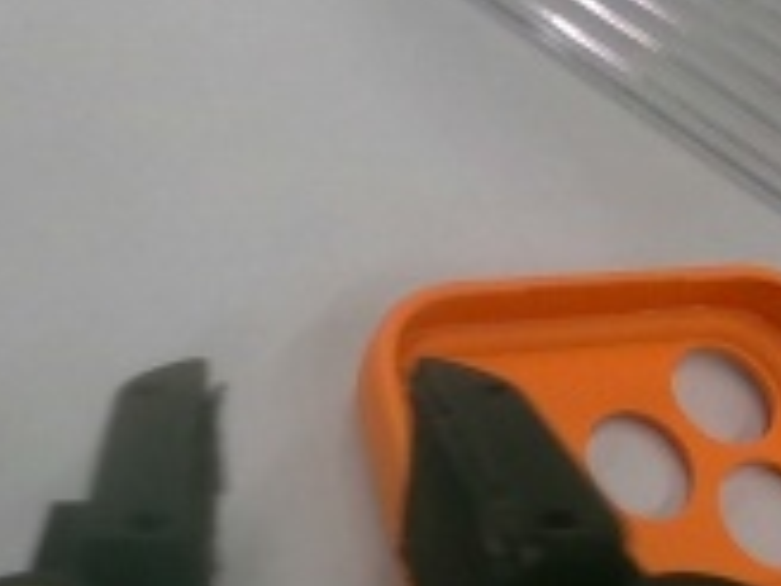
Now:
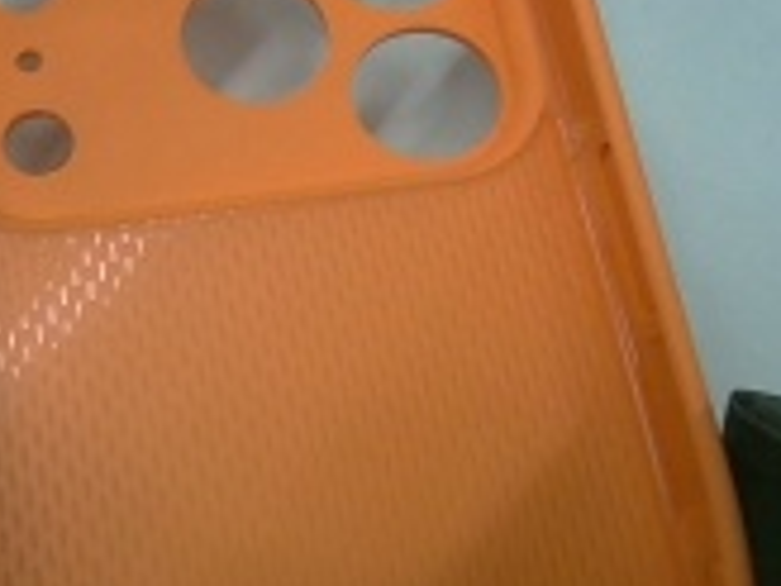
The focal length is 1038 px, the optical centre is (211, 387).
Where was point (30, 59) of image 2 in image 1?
hidden
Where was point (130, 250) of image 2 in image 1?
out of view
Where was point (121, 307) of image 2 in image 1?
out of view
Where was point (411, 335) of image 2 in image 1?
out of view
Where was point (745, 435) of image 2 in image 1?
on the gripper
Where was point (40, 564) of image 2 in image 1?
out of view
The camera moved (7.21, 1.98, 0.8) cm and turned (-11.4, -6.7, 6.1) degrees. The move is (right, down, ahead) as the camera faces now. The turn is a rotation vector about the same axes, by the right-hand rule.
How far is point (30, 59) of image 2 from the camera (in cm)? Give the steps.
In image 1: hidden, so can't triangulate
Estimated depth ≈ 10.6 cm
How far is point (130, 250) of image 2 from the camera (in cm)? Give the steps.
In image 1: out of view, so can't triangulate
Estimated depth ≈ 10.0 cm
